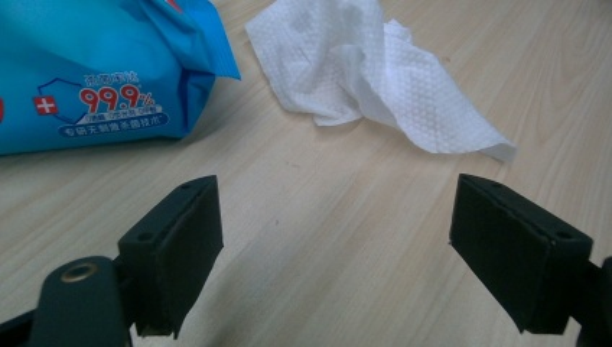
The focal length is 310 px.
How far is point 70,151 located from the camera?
0.14 m

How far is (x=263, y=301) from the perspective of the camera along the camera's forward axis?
0.415 ft

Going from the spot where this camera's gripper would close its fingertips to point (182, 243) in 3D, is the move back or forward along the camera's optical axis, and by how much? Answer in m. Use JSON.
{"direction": "back", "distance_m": 0.042}

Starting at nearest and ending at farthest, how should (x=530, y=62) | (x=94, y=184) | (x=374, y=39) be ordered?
(x=94, y=184) < (x=374, y=39) < (x=530, y=62)

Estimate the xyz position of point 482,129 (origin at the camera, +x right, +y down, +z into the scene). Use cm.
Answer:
(9.8, -2.4, 17.3)

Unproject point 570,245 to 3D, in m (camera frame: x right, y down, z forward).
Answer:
(0.052, 0.014, 0.061)

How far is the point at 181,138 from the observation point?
0.510 ft

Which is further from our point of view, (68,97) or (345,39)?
(345,39)

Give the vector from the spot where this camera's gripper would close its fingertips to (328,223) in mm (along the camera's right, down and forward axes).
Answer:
(1, 16, 34)

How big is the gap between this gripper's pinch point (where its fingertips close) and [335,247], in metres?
0.04

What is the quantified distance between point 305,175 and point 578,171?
0.17 meters

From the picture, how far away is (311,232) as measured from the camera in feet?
0.47

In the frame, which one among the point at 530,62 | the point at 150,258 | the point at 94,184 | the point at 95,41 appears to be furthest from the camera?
the point at 530,62

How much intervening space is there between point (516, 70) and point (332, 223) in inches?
7.72

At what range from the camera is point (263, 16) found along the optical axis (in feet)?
0.62

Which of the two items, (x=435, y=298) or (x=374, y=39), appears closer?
(x=435, y=298)

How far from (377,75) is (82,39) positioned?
0.13 m

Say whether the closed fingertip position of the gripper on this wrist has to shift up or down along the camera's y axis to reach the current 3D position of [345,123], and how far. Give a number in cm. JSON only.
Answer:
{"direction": "up", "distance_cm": 3.6}

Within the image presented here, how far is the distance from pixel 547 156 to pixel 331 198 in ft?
0.47

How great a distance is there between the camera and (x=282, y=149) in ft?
0.54

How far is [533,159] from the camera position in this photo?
0.19 meters

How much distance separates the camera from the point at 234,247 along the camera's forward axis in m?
0.14

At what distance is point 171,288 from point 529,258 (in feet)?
0.25

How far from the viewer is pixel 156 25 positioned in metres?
0.12

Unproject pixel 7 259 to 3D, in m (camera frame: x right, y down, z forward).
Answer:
(-0.114, 0.033, 0.119)

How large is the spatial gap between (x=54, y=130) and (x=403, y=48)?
0.18 metres

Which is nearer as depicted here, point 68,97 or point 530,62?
point 68,97
